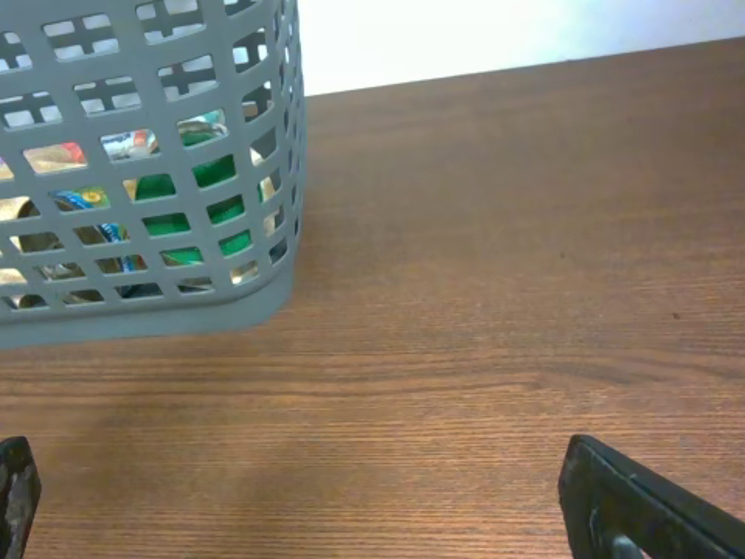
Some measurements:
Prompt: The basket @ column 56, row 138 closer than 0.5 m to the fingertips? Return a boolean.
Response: true

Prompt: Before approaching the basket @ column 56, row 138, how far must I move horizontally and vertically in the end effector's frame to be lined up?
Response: 0.108 m to the left; 0.036 m up

